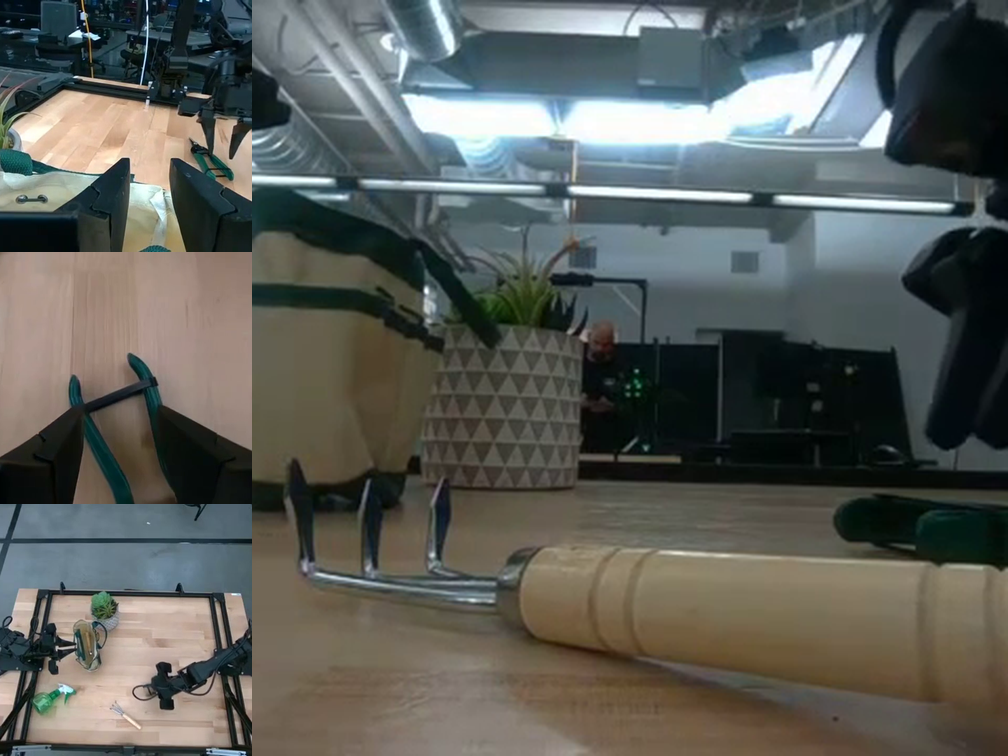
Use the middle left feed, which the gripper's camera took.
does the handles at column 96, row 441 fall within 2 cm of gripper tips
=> No
